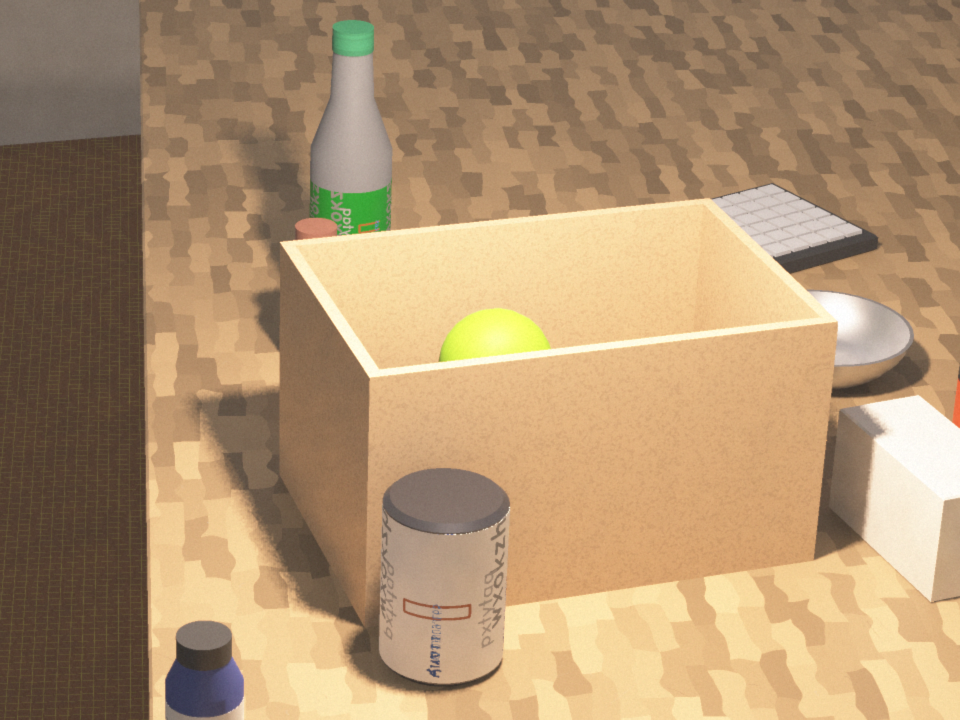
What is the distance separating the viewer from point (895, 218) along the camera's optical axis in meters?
2.220

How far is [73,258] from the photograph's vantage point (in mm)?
4156

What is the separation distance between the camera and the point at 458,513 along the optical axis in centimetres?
152.4

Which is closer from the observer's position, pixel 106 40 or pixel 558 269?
pixel 558 269

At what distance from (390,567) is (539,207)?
28.47 inches

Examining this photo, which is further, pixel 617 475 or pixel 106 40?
pixel 106 40

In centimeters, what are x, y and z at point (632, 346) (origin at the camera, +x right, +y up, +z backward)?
(9.1, 0.8, -159.2)

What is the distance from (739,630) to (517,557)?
14.3 cm

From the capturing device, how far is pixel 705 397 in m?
1.626

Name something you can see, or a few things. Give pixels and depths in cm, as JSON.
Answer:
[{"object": "block", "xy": [902, 489], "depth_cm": 167.8}, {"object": "can", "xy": [443, 576], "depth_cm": 152.4}]

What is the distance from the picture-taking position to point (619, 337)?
1.817 m

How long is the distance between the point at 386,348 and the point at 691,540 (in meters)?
0.246

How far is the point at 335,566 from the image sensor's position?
65.70 inches

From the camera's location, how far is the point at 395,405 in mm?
1556

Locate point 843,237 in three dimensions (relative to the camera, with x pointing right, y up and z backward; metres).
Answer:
(0.292, 0.098, -2.143)

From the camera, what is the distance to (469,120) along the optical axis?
2.387m

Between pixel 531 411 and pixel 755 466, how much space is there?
16.2cm
